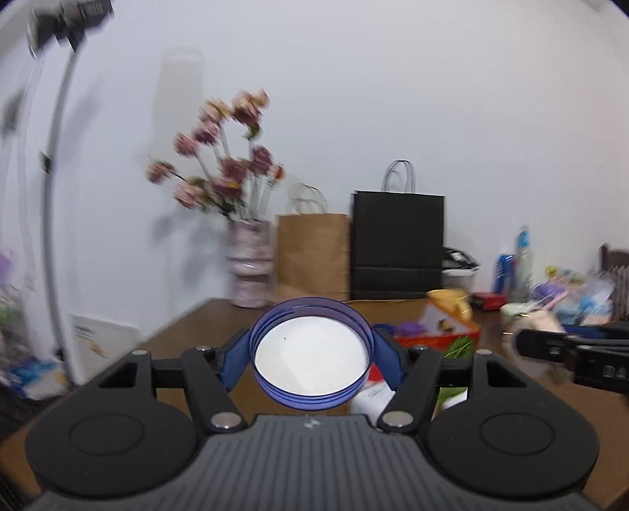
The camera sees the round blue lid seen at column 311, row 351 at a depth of 14.6 centimeters.
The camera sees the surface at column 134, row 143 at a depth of 85.6 centimeters.
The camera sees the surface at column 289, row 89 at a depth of 80.5 centimeters.
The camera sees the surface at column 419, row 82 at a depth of 77.3 centimeters.
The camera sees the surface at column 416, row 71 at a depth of 76.7 centimeters.
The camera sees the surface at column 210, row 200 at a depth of 73.1 centimeters.
